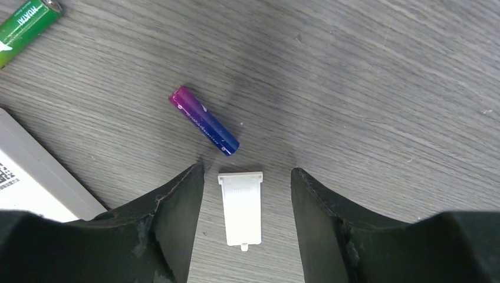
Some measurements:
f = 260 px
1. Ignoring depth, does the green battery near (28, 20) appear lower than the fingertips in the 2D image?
No.
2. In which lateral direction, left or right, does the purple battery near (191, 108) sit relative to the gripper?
Left for the purple battery near (191, 108).
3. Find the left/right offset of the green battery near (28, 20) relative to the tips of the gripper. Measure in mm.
Roughly 88 mm to the left for the green battery near (28, 20).
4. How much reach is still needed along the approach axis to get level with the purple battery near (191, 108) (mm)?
9 mm ahead.
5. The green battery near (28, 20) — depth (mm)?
It's 103 mm away.
